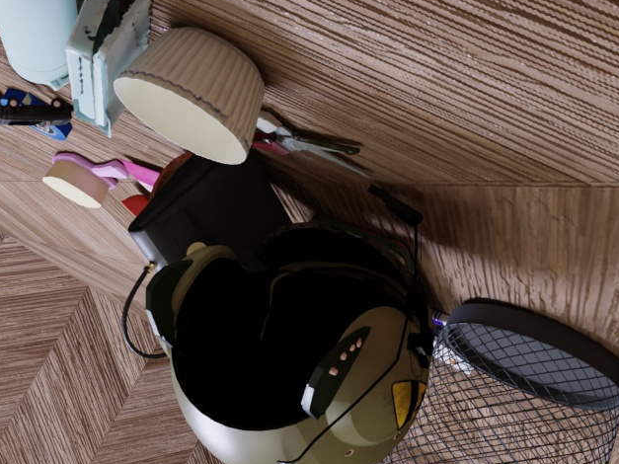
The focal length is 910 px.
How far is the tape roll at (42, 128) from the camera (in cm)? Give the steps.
Edges: (6, 89), (67, 138)
Actual size across the view ≈ 9.9 cm
Size in pixels = √((67 - 6)² + (138 - 89)²) = 78 px
Depth = focal length × actual size / size in pixels = 910 × 9.9 / 78 = 115.5 cm
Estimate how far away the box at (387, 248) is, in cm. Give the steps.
Edges: (315, 214), (443, 327)
Actual size across the view ≈ 18.4 cm
Size in pixels = √((443 - 315)² + (327 - 214)²) = 171 px
Depth = focal length × actual size / size in pixels = 910 × 18.4 / 171 = 97.9 cm
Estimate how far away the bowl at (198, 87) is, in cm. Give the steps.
Edges: (119, 75), (248, 155)
Actual size across the view ≈ 11.6 cm
Size in pixels = √((248 - 119)² + (155 - 75)²) = 152 px
Depth = focal length × actual size / size in pixels = 910 × 11.6 / 152 = 69.4 cm
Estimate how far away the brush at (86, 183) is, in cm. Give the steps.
Edges: (42, 178), (127, 178)
Actual size across the view ≈ 12.1 cm
Size in pixels = 127 - 42 = 85 px
Depth = focal length × actual size / size in pixels = 910 × 12.1 / 85 = 129.5 cm
